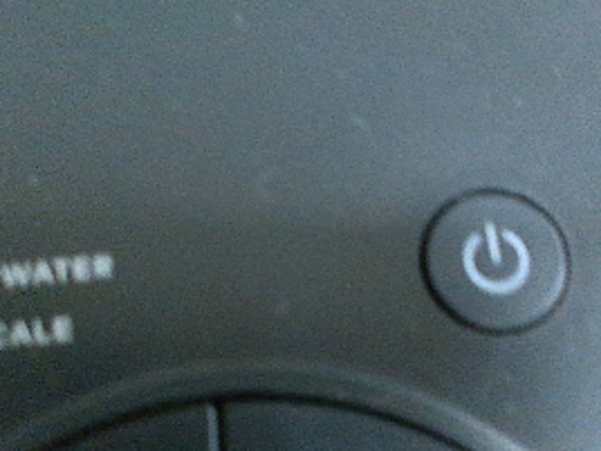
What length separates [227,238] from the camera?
2.21 inches

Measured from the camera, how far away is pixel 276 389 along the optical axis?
0.174ft

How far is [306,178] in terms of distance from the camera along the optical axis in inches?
2.28

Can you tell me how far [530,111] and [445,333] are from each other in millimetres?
21

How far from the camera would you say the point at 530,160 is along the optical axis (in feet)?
0.194

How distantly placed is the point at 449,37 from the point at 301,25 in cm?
1.3

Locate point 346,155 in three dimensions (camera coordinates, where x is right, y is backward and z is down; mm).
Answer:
(4, -58, -6)

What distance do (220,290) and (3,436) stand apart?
0.063 ft

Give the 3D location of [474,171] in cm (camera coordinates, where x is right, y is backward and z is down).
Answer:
(1.5, -5.9, -0.5)

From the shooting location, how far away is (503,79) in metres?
0.061

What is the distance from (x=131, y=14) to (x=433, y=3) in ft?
0.089

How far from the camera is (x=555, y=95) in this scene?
61mm

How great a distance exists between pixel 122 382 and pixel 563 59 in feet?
0.154

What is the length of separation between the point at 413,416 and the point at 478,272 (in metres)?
0.013

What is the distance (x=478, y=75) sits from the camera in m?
0.061

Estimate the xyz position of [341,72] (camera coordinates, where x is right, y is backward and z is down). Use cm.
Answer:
(0.4, -6.0, -1.3)

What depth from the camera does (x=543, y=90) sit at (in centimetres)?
6.1

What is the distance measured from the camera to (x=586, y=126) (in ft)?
0.198
